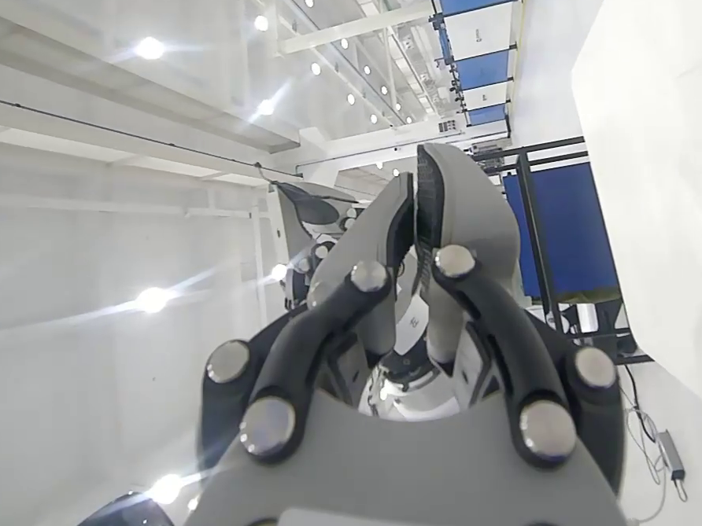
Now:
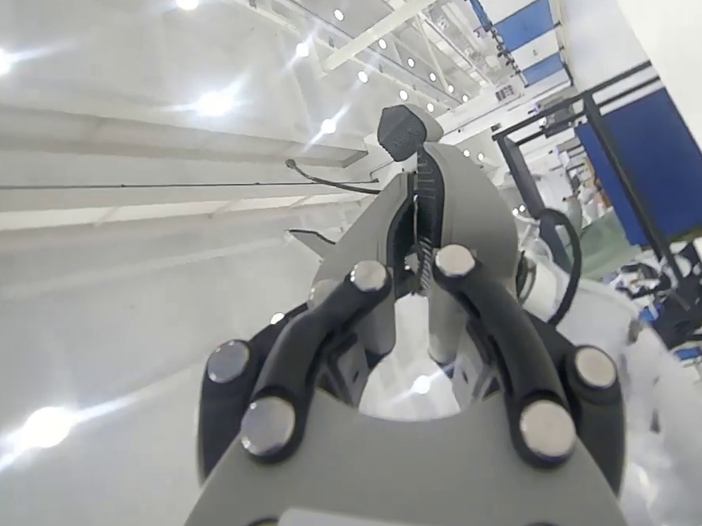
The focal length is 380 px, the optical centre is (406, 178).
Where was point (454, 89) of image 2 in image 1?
[401, 108]
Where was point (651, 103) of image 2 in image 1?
[574, 173]
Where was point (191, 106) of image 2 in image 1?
[126, 44]
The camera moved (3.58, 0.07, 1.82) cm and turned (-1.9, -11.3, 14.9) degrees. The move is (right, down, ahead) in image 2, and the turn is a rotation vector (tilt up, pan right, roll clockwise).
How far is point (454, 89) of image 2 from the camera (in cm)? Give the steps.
In image 1: (401, 108)
Lens distortion: small
With the camera's turn undone = (401, 108) rotated by (1.9, 11.3, -14.9) degrees = (456, 88)
Disparity in x = 456 − 454 = 2 px, too small to triangulate
Depth by eye ≈ 801.7 cm
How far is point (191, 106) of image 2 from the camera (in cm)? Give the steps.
In image 1: (126, 44)
Lens distortion: too large to triangulate
Depth by eye ≈ 478.8 cm
